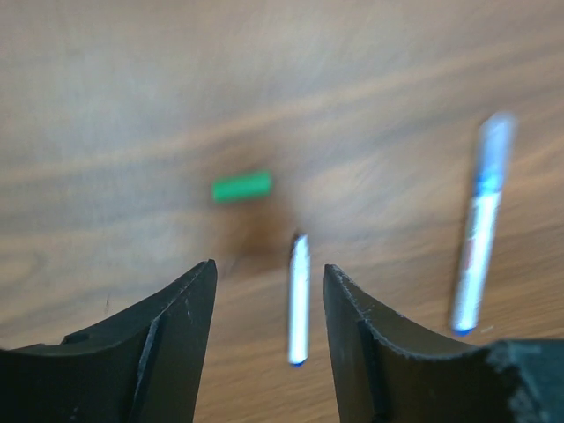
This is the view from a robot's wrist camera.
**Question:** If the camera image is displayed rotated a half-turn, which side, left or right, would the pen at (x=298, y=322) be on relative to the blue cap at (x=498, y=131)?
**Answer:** Right

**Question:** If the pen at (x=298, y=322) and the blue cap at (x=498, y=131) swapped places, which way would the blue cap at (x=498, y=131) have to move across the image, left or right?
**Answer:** Left

